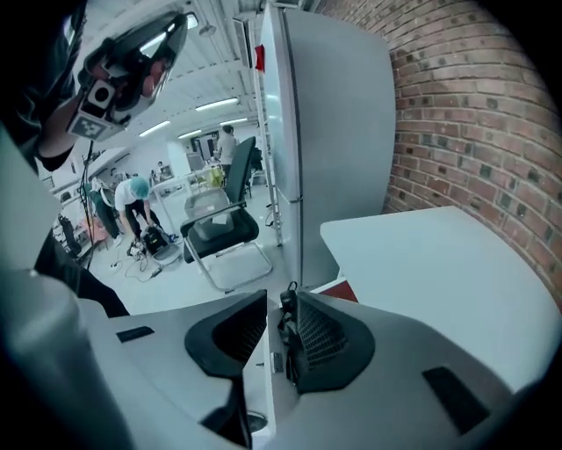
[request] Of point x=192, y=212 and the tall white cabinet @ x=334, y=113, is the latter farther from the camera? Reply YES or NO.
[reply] NO
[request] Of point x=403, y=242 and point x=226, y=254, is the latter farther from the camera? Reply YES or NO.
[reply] YES
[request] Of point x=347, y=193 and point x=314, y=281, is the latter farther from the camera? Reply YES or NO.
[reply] YES
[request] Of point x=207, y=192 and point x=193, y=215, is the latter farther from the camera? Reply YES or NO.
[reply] NO
